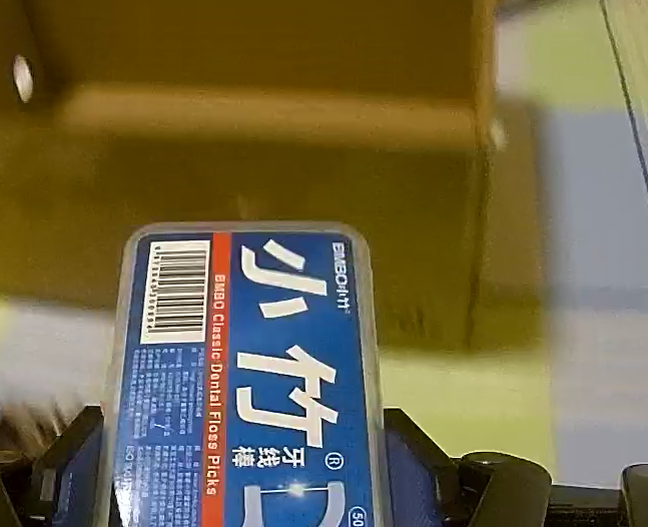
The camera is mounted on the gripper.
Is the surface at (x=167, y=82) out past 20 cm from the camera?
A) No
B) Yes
B)

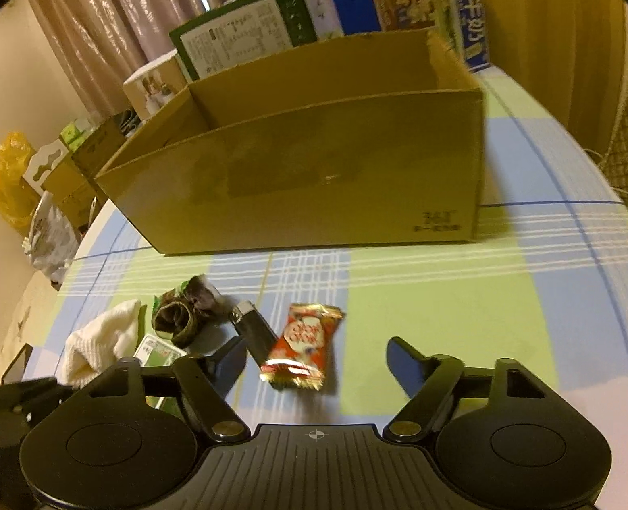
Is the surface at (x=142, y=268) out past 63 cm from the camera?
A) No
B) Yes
A)

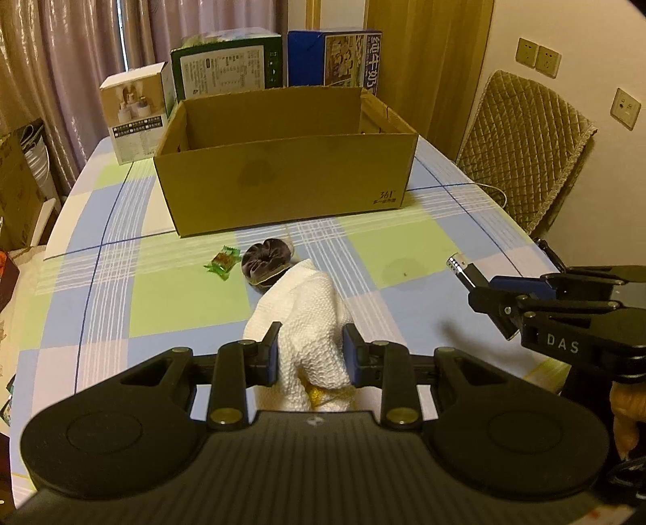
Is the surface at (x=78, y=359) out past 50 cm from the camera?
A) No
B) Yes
A)

